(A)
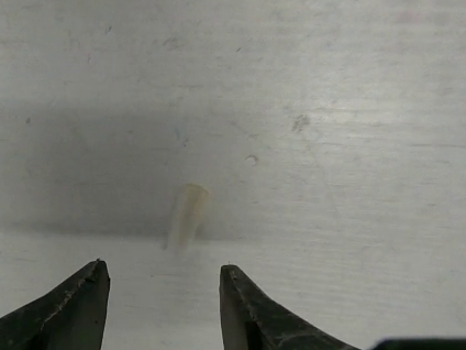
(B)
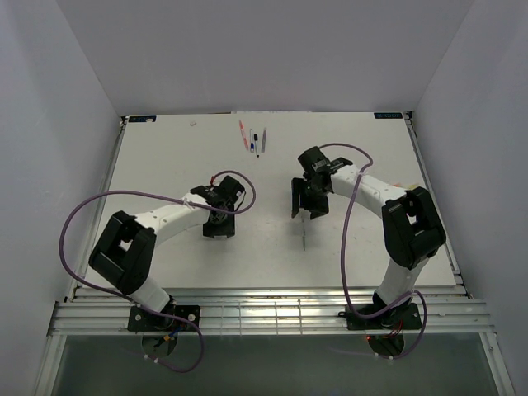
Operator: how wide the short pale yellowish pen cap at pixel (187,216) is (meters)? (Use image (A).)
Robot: 0.012 m
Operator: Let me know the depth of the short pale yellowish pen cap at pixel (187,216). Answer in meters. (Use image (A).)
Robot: 0.166 m
